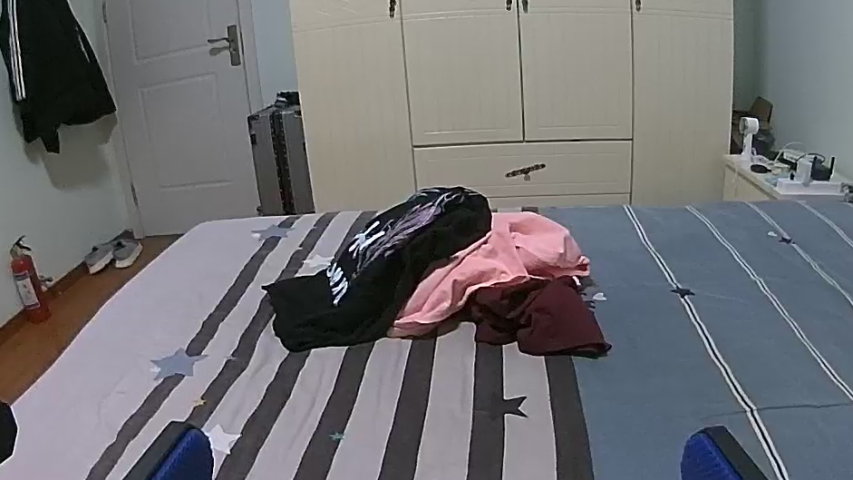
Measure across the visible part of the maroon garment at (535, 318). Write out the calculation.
True size ≈ 12.0 cm
Edge pixels: (535, 355), (536, 280)
Size in pixels = √((536 - 535)² + (355 - 280)²) = 75 px
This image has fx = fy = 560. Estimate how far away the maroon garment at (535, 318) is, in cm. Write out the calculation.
Depth = focal length × true size / size in pixels = 560 × 12.0 / 75 = 89.6 cm
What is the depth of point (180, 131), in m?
2.529
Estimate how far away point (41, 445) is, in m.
0.659
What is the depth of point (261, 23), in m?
2.300
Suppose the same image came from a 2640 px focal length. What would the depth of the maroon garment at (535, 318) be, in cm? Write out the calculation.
Depth = focal length × true size / size in pixels = 2640 × 12.0 / 75 = 422.4 cm
